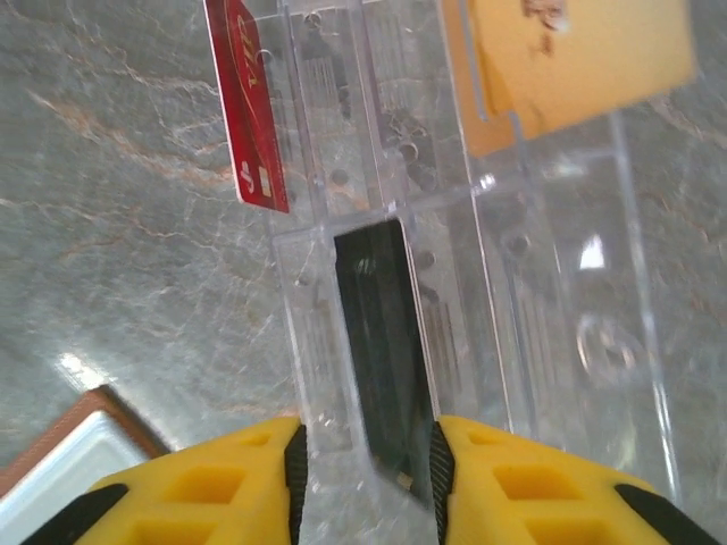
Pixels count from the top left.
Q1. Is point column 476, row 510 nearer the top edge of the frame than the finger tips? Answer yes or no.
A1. No.

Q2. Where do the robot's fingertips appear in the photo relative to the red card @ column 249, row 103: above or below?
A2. Below.

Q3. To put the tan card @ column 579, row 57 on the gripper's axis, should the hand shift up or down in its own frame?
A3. Up.

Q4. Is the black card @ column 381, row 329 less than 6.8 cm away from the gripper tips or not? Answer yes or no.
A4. Yes.

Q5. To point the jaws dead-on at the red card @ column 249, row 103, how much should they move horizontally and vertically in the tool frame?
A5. Left: 4.5 cm and up: 5.6 cm.

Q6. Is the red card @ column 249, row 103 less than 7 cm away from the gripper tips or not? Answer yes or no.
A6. No.

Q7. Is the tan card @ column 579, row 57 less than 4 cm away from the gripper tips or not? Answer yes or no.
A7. No.

